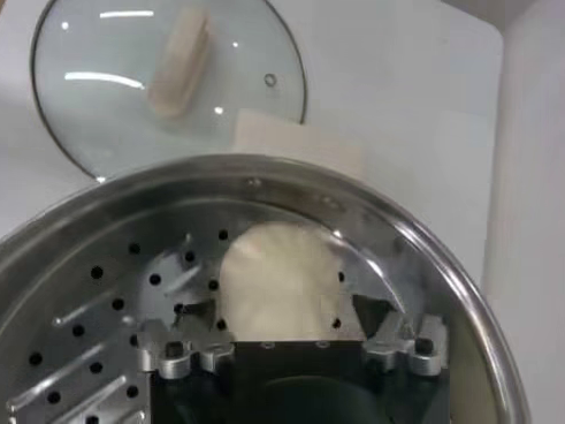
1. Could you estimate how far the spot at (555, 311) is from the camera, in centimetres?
39.6 cm
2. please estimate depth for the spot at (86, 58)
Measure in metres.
0.385 m
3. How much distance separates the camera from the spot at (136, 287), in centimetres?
24.1 cm
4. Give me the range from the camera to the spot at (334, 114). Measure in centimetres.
45.4 cm
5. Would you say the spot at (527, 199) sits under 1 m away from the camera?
Yes
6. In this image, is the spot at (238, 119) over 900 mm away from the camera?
No
